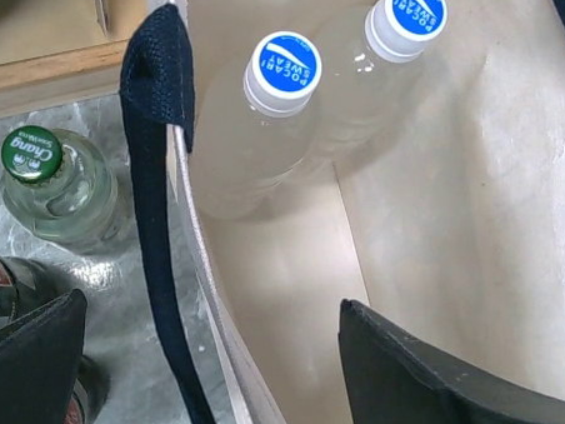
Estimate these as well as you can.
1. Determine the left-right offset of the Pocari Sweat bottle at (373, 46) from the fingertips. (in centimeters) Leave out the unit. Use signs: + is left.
-7.1
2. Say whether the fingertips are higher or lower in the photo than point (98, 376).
higher
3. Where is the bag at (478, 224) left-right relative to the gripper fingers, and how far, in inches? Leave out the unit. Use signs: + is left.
-5.4
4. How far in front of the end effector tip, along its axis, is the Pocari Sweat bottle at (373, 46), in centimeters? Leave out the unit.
13.9
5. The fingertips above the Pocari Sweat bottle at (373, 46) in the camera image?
no
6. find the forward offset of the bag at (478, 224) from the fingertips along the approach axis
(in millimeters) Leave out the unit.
98
